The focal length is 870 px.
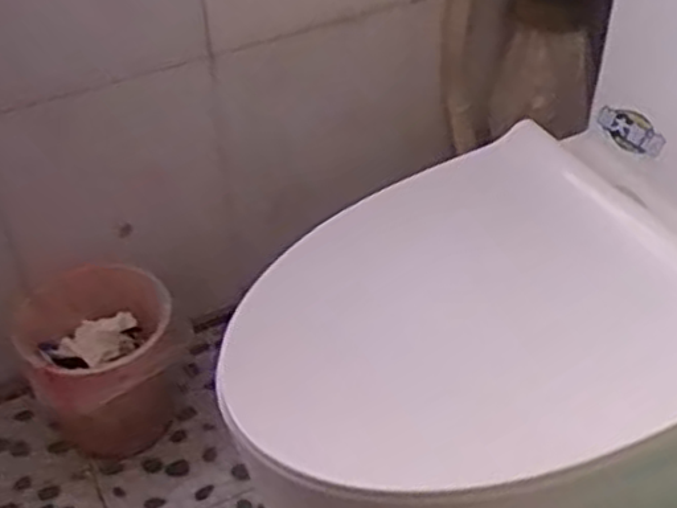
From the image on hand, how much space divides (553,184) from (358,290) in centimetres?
23.4

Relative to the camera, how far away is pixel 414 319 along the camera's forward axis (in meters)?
0.95

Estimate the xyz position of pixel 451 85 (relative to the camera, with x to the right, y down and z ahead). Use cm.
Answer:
(16.9, -25.2, 131.4)

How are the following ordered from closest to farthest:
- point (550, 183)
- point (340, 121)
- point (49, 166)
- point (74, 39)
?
1. point (550, 183)
2. point (74, 39)
3. point (49, 166)
4. point (340, 121)

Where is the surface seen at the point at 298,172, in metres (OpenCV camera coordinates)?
(-0.062, -0.124, 1.329)

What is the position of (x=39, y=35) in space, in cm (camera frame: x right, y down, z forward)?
(-36.5, -26.7, 104.7)

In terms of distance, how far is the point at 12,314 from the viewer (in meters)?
1.22

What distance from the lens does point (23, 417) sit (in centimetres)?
126.9

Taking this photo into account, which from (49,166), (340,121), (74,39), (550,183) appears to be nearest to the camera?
(550,183)

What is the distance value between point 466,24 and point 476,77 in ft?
0.29

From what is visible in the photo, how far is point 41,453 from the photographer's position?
1219 millimetres

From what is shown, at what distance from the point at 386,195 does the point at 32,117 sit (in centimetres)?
52.0

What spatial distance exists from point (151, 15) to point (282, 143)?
11.88 inches

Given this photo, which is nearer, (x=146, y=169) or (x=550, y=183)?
(x=550, y=183)

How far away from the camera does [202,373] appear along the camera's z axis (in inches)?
50.29

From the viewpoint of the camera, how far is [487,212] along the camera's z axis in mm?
941

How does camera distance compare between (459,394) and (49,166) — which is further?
(49,166)

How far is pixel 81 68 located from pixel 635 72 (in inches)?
25.96

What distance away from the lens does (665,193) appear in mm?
922

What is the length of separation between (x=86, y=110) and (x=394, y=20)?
0.45 m

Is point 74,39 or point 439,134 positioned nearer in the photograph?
point 74,39

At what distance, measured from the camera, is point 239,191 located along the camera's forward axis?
1311mm

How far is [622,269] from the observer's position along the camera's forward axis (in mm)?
933
